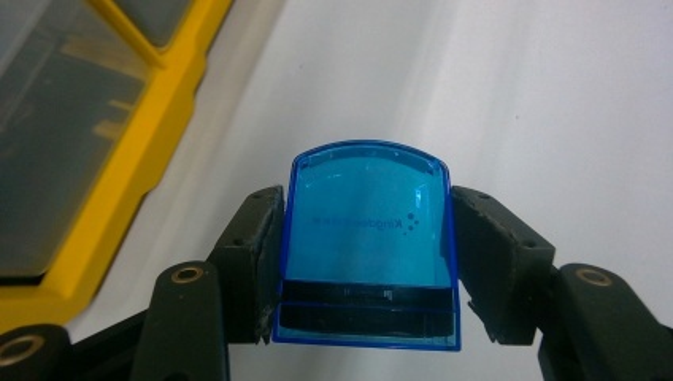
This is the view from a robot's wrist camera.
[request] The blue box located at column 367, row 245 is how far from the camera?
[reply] 3.4 inches
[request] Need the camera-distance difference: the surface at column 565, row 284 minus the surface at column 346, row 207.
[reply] -1.1 inches
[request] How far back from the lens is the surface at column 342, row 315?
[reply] 3.1 inches
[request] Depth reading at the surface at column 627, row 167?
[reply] 7.0 inches
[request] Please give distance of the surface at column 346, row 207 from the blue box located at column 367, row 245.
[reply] 0.4 inches
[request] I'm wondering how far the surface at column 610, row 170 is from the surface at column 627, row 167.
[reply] 0.4 inches
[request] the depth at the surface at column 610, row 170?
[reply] 7.0 inches
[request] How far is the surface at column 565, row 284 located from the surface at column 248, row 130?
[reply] 6.8 inches
